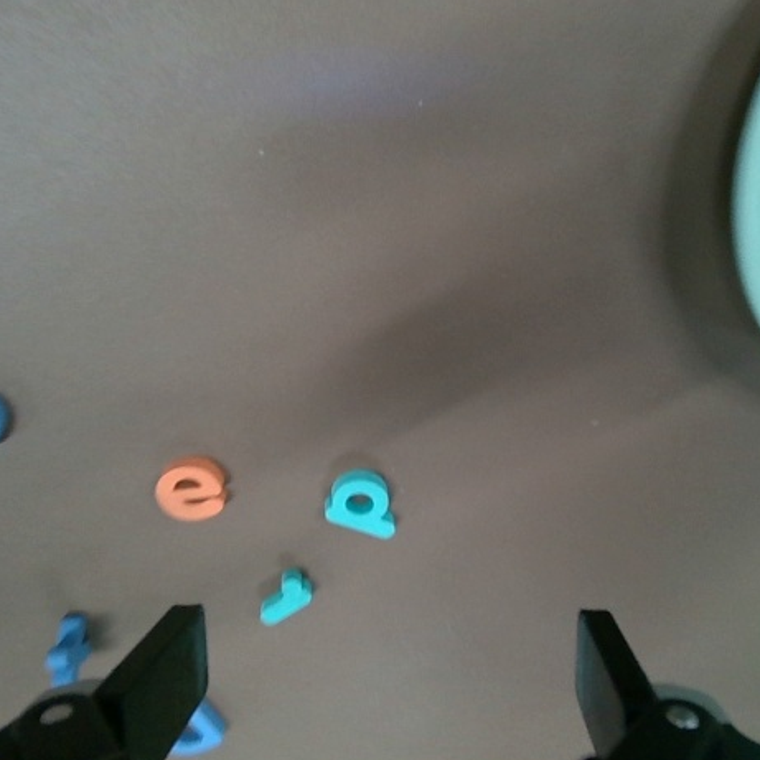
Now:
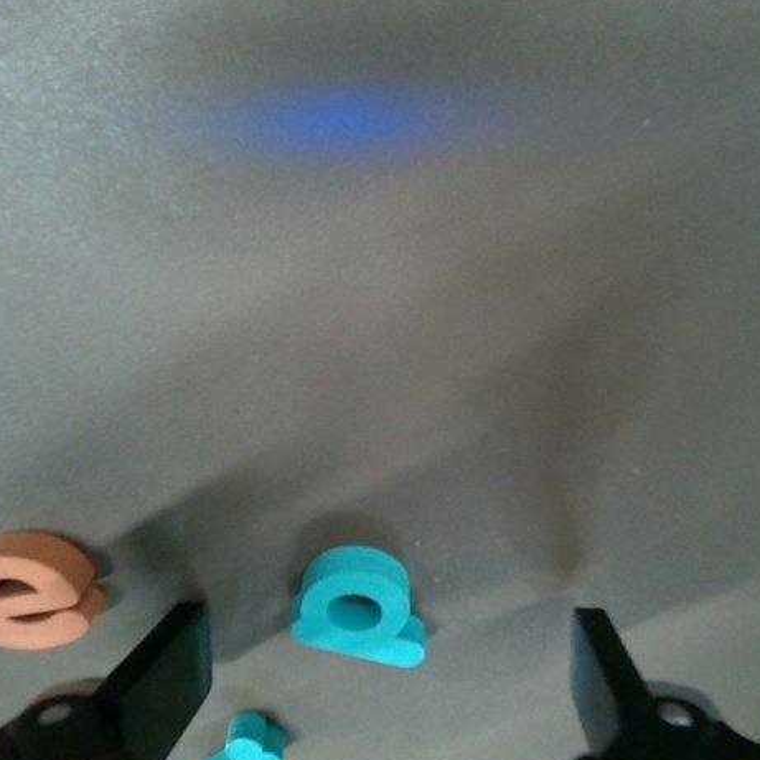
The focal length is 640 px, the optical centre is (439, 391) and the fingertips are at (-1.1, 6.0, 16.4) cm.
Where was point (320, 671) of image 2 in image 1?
[336, 541]
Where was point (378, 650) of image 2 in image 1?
[370, 526]
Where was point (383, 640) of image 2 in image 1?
[373, 520]
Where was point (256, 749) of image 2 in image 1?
[298, 587]
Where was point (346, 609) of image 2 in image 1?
[355, 501]
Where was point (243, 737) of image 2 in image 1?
[291, 579]
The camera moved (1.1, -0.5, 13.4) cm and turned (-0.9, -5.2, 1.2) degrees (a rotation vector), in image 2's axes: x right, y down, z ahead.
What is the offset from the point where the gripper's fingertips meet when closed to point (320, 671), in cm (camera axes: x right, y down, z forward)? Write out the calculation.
In image 1: (336, 541)
Lens distortion: small
With the camera's turn undone = (336, 541) rotated by (0.9, 5.2, -1.2) degrees = (398, 530)
Parallax in y = 530 - 671 = -141 px
Pixels from centre = 530 - 391 = 139 px
Depth = (focal length * move down - pixels from centre * move ahead) / parallax = (640 * (-0.5) - 139 * 13.4) / (-141) = (-320 - 1862.6) / (-141) = -2182.6 / (-141) = 15.5 cm
Right of the camera = (x - centre x) * depth / focal length = (320 - 439) * 15.5 / 640 = -2.9 cm
Down from the camera = (y - centre y) * depth / focal length = (671 - 391) * 15.5 / 640 = 6.8 cm
From the fingertips = (right, down, depth) - fingertips = (-2.9, 6.8, 15.5) - (-1.1, 6.0, 16.4) = (-1.8, 0.8, -0.9) cm
If I closed now, would that point be between the fingertips? yes
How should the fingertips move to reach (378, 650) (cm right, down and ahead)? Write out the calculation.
In image 1: (370, 526)
Lens distortion: small
With the camera's turn undone = (370, 526) rotated by (0.9, 5.2, -1.2) degrees = (431, 516)
Parallax in y = 516 - 650 = -134 px
Pixels from centre = 516 - 391 = 125 px
Depth = (focal length * move down - pixels from centre * move ahead) / parallax = (640 * (-0.5) - 125 * 13.4) / (-134) = (-320 - 1675) / (-134) = -1995 / (-134) = 14.9 cm
Right of the camera = (x - centre x) * depth / focal length = (378 - 439) * 14.9 / 640 = -1.4 cm
Down from the camera = (y - centre y) * depth / focal length = (650 - 391) * 14.9 / 640 = 6.0 cm
From the fingertips = (right, down, depth) - fingertips = (-1.4, 6.0, 14.9) - (-1.1, 6.0, 16.4) = (-0.3, 0.0, -1.5) cm
If I closed now, would that point be between the fingertips? yes
